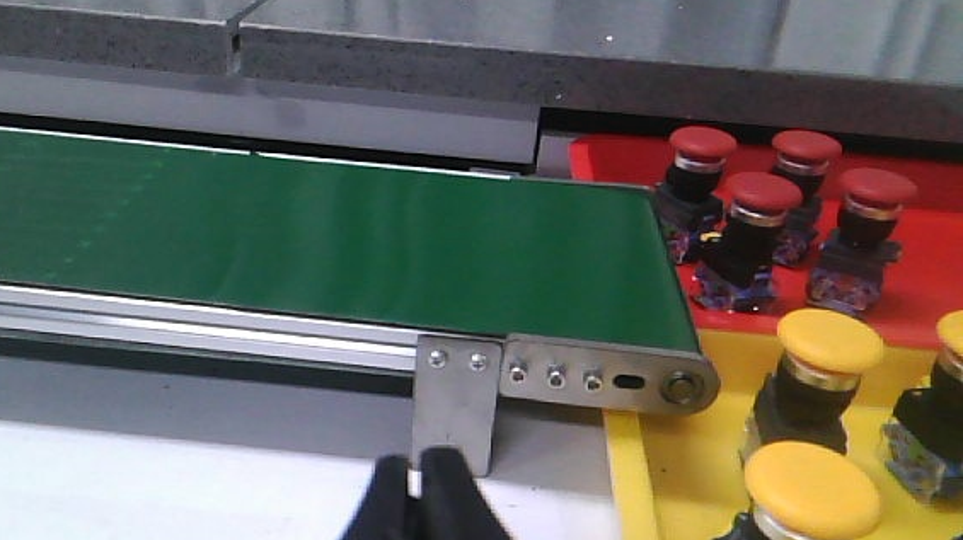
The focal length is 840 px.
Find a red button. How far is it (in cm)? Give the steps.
Location: (696, 142)
Edges: (670, 143), (735, 143)
Size in the image = 735 − 670 = 65 px
True size ≈ 3.6 cm
Depth = focal length × true size ÷ size in the image = 840 × 3.6 ÷ 65 = 46.5 cm
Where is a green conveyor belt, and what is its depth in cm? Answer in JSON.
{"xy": [340, 241], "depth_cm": 37.8}
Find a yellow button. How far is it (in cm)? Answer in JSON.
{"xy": [813, 491], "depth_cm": 24.7}
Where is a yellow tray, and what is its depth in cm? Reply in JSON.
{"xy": [677, 477], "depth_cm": 35.6}
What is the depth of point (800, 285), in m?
0.50
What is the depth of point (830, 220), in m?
0.57
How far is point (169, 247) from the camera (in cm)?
36.3
